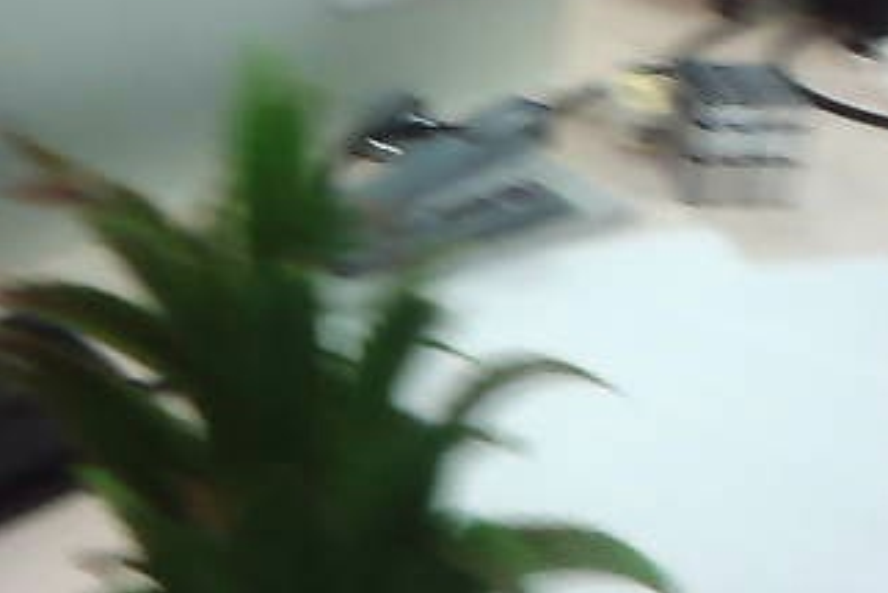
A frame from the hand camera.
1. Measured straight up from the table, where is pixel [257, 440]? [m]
0.191
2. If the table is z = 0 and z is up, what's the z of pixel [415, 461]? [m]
0.185
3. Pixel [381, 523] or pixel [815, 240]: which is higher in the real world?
pixel [381, 523]
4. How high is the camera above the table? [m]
0.304
